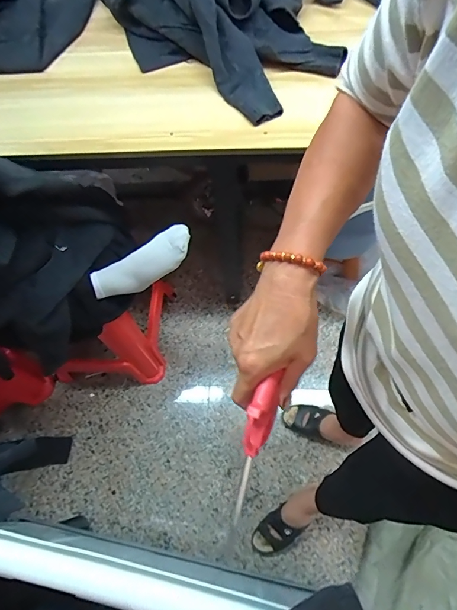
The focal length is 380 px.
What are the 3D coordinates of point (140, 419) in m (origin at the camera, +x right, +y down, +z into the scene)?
(-0.288, 0.371, 1.249)

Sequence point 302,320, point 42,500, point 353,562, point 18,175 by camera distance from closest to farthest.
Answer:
point 302,320 < point 18,175 < point 353,562 < point 42,500

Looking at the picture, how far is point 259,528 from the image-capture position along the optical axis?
1084 mm

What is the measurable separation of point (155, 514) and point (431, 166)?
1190 millimetres

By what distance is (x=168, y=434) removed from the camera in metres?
1.23

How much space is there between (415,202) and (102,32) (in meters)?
1.01

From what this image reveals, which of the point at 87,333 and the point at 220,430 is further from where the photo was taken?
the point at 220,430

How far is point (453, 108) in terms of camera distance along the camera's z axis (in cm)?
19.3

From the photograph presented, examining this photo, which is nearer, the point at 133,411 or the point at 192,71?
the point at 192,71

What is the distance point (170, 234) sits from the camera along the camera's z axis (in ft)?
2.79

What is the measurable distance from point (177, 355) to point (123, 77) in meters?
0.83

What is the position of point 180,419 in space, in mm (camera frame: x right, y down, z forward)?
(-154, 371, 1244)

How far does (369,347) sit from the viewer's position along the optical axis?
412mm

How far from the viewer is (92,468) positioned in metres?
1.20

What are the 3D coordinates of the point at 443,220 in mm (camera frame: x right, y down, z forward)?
(116, -46, 208)

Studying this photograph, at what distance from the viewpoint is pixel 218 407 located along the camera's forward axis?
4.094 ft

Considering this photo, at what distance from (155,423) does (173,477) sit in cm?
17.4

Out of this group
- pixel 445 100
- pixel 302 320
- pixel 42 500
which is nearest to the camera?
pixel 445 100

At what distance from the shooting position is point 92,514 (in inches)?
44.64

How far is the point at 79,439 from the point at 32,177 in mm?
848

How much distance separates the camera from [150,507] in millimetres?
1133

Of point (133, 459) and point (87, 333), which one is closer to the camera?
point (87, 333)

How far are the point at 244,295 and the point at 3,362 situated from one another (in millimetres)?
790
